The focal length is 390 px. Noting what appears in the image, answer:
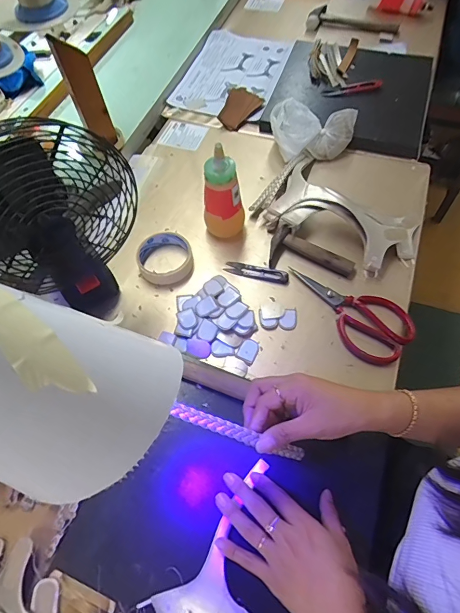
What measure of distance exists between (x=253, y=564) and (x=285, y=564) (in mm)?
36

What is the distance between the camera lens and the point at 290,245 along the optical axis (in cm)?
61.2

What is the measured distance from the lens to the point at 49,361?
0.527ft

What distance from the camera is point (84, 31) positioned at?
2.931ft

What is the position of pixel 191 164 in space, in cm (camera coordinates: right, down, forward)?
(-7.4, -27.1, 73.7)

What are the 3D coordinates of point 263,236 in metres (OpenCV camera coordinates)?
(0.055, -0.115, 0.640)

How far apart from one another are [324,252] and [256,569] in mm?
422

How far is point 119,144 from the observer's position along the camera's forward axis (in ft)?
2.419

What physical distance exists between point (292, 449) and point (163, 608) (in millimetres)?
201

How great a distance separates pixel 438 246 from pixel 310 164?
1.019 metres

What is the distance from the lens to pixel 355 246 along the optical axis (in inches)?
24.51

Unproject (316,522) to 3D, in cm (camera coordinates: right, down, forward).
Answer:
(8.4, 21.1, 37.8)

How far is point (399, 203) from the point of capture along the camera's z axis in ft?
2.340

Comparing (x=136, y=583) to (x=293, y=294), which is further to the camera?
(x=293, y=294)

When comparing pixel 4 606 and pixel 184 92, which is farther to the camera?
pixel 184 92

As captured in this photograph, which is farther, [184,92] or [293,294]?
[184,92]

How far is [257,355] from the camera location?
1.751 feet

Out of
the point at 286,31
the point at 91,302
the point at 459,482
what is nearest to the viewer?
the point at 459,482

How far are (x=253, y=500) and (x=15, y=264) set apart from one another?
38.6cm

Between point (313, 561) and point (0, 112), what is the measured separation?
91.2 cm

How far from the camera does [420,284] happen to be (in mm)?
1387

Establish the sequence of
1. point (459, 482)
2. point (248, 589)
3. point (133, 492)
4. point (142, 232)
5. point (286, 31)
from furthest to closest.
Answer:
point (286, 31)
point (142, 232)
point (133, 492)
point (248, 589)
point (459, 482)

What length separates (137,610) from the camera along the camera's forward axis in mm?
382
